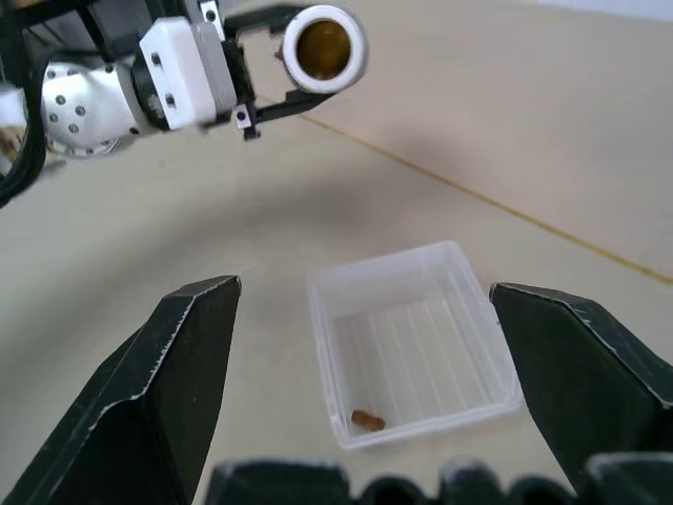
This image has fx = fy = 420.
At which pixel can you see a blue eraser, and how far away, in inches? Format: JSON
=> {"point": null, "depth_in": null}
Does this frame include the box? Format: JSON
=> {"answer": true}
